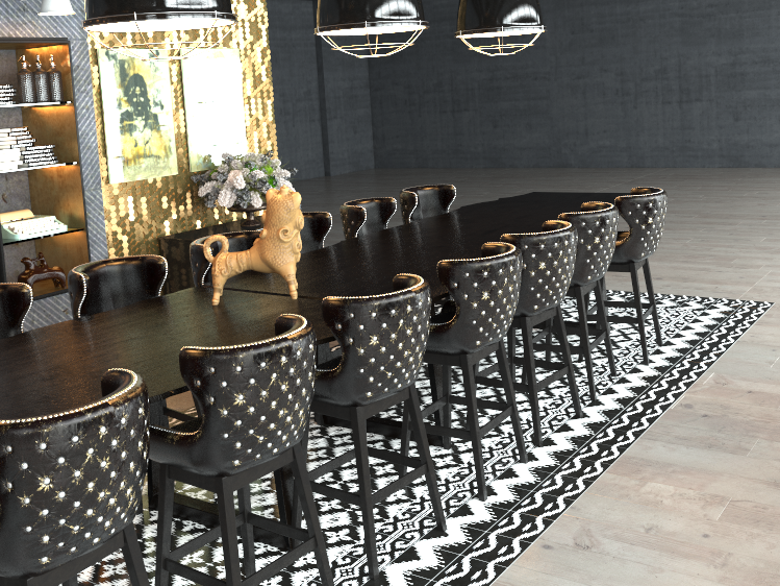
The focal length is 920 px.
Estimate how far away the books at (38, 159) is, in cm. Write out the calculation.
Endpoints: (22, 159), (57, 159)
True size ≈ 25.3 cm
Size in pixels = 57 - 22 = 35 px
Distance = focal length * true size / size in pixels = 920 * 25.3 / 35 = 665.0 cm
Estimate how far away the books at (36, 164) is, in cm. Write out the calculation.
Endpoints: (19, 165), (58, 161)
True size ≈ 28.0 cm
Size in pixels = sqrt((58 - 19)^2 + (165 - 161)^2) = 39 px
Distance = focal length * true size / size in pixels = 920 * 28.0 / 39 = 660.5 cm
